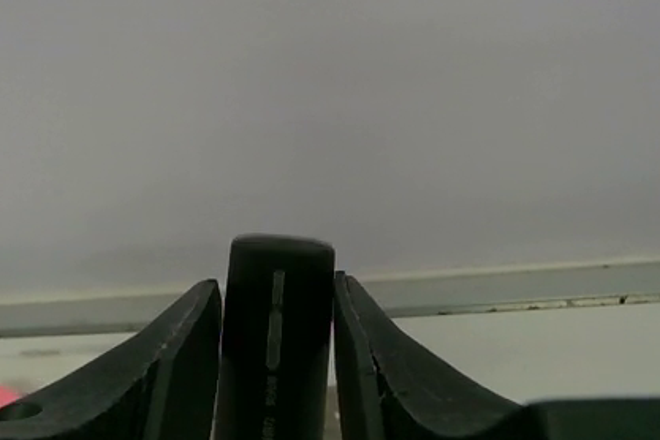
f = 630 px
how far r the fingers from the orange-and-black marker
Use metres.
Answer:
0.014
